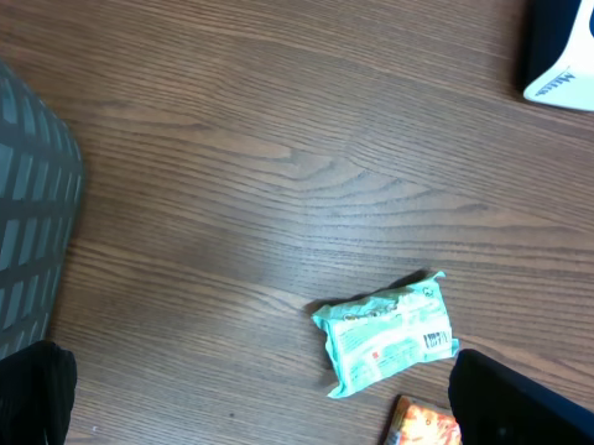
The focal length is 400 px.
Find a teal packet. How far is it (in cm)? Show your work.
Location: (389, 328)
Opposite edges: (374, 293), (397, 372)
Apparent size = √((397 - 374)² + (372 - 293)²) = 82 px
Physical size ≈ 7.0 cm
Depth = focal length · physical size / apparent size = 400 · 7.0 / 82 = 34.1 cm
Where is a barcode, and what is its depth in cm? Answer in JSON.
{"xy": [436, 339], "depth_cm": 34.3}
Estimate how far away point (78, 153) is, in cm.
30.2
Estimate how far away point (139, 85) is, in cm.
34.4
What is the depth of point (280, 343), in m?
0.35
